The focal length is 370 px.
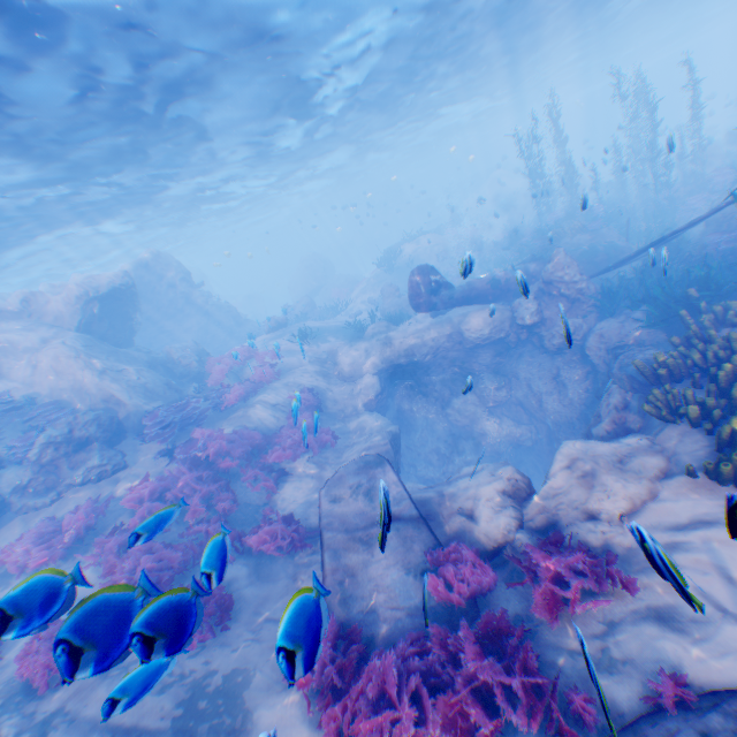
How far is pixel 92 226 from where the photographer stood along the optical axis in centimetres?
2483

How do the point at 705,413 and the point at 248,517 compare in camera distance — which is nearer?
the point at 705,413

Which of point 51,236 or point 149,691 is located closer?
point 149,691

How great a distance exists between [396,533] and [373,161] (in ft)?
157

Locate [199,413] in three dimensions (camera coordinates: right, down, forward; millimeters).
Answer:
(-6513, 1756, 14227)

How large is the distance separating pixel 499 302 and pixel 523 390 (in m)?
3.86

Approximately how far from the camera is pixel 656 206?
20.5m

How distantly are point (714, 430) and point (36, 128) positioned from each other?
2027 cm

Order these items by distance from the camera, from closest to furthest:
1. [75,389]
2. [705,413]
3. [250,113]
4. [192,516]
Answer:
[705,413] → [192,516] → [75,389] → [250,113]

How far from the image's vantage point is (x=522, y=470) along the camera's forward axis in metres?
17.2

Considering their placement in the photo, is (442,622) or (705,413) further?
(705,413)

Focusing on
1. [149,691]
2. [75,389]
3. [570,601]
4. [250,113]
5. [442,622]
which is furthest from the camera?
[250,113]

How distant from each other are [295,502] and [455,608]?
19.6 feet

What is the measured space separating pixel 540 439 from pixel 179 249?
1965 inches

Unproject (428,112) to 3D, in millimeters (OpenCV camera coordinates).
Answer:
(5373, -22771, 32750)

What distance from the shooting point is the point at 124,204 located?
23.3m

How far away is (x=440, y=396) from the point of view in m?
17.2

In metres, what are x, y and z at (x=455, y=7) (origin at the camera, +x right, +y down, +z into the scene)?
(3.85, -15.98, 16.31)

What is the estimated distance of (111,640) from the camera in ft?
9.18

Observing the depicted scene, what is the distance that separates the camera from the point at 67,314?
664 inches

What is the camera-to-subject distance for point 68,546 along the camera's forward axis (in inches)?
360

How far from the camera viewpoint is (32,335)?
15.7 m

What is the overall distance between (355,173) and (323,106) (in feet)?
94.7
